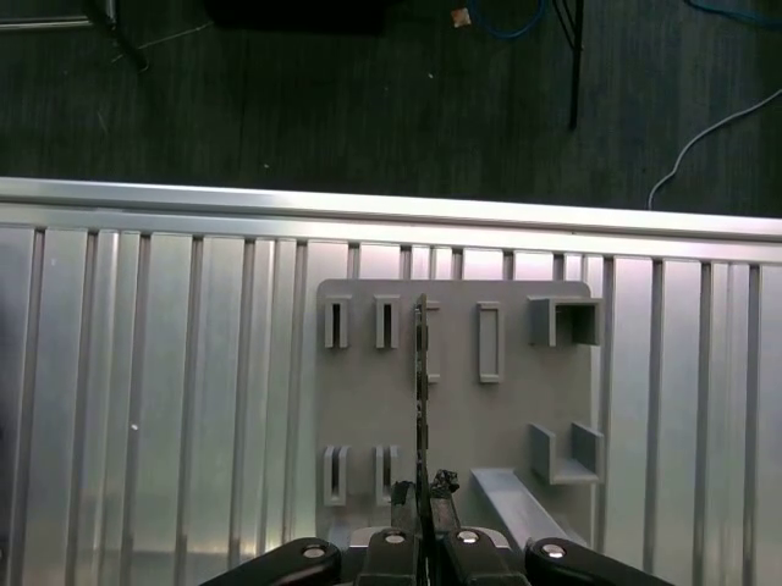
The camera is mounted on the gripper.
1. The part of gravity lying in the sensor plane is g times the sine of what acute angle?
About 3 degrees
